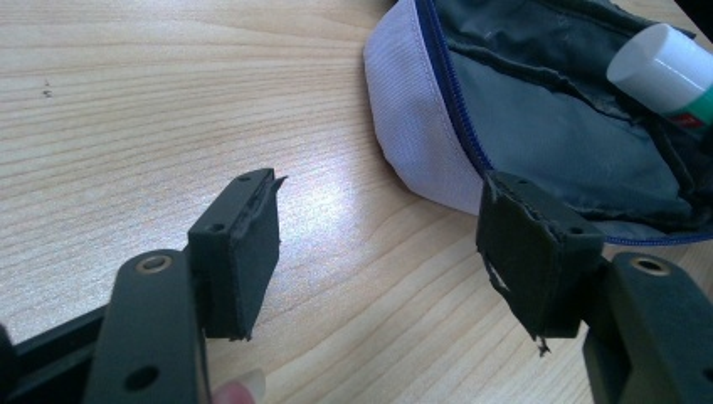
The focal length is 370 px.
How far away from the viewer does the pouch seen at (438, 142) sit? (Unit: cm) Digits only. 12.9
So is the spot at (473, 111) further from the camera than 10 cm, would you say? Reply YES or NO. YES
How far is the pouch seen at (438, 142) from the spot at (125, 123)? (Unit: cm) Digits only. 10.6
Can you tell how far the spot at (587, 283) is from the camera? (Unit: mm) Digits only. 70
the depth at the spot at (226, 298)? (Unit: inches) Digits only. 3.0
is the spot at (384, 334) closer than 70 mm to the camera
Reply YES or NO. NO
